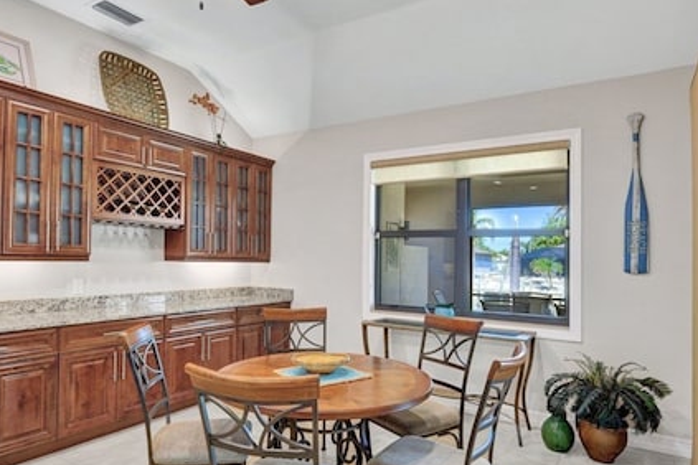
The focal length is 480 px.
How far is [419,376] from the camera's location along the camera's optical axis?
2416 mm

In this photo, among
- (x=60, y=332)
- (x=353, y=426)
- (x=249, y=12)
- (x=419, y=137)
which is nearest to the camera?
(x=353, y=426)

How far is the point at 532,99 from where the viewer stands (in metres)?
4.04

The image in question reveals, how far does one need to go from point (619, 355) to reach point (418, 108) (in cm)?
266

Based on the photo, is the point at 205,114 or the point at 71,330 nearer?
the point at 71,330

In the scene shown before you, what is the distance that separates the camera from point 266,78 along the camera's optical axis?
15.6 feet

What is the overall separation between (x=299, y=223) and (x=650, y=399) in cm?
352

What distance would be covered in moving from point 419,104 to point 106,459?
150 inches

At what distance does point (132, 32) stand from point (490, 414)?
13.4ft

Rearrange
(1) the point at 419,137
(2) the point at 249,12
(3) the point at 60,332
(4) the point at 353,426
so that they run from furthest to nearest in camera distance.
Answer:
(1) the point at 419,137
(2) the point at 249,12
(3) the point at 60,332
(4) the point at 353,426

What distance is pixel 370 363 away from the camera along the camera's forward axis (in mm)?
2697

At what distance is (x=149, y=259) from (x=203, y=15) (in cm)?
219

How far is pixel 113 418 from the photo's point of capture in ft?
11.1

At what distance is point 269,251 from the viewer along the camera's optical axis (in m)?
5.47

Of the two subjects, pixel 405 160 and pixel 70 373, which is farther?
pixel 405 160

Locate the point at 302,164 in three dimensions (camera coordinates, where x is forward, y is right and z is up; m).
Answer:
(5.27, -0.52, 0.75)

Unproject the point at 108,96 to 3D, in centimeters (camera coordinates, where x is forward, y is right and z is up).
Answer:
(409, -209, 117)

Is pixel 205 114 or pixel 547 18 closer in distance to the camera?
pixel 547 18

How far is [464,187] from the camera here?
445 cm

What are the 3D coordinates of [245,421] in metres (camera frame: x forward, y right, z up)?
(1.67, -0.38, -0.68)

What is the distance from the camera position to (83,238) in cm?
356

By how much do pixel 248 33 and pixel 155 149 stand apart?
129cm

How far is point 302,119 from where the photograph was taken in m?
5.11
